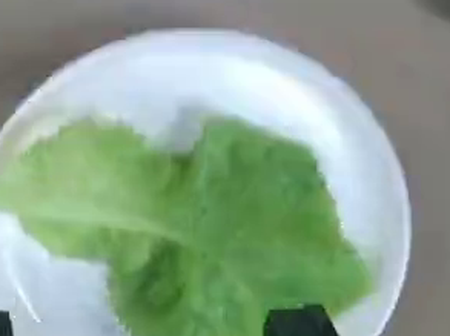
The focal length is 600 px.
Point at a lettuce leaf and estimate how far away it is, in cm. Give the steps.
Position in the image: (221, 233)
Endpoints: (110, 295), (276, 135)
Size in pixels = √((276 − 110)² + (295 − 135)²) = 231 px
Physical size ≈ 10.4 cm
Depth = focal length × physical size ÷ size in pixels = 600 × 10.4 ÷ 231 = 27.0 cm
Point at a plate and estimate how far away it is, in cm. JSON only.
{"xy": [160, 80], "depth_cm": 24.6}
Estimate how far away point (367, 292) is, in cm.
26.2
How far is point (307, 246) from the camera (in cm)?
25.5
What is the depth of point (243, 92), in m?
0.249
